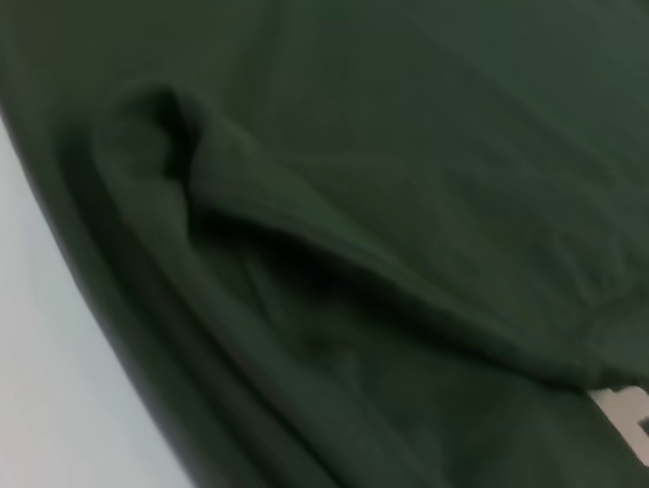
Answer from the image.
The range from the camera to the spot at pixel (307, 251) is 29 centimeters.
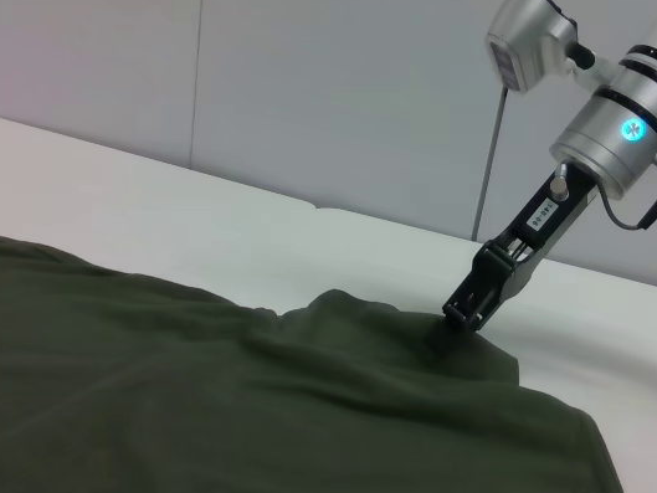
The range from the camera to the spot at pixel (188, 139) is 98 centimeters.
